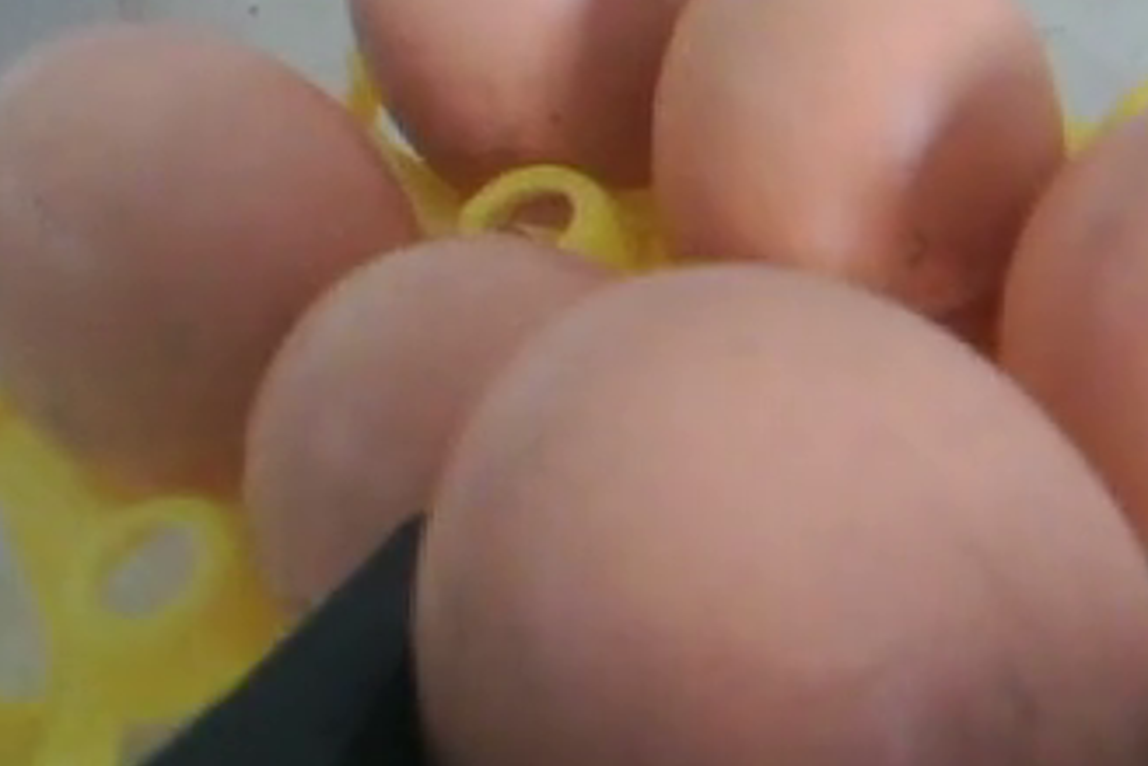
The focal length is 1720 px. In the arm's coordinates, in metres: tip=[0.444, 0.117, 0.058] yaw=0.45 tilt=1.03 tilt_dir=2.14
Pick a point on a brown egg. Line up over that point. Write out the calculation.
Brown egg: at (799, 673)
Going straight down, the gripper lands at: (824, 643)
Offset right in the image ≈ 0.005 m
Offset up in the image ≈ -0.018 m
Image right, in the arm's axes = (cos(yaw), sin(yaw)) = (cos(0.45), sin(0.45)) = (0.900, 0.435)
Image up, in the arm's axes = (-sin(yaw), cos(yaw)) = (-0.435, 0.900)
Move = offset right * image right + offset up * image up = 0.005 * (0.900, 0.435) + (-0.018) * (-0.435, 0.900) = (0.012, -0.014) m
New position = tip + move = (0.444, 0.117) + (0.012, -0.014) = (0.456, 0.103) m
Length of the move = sqrt(0.012^2 + (-0.014)^2) = 0.018 m
Lined up before moving (within 0.02 m)? 0.018 < 0.02, so yes
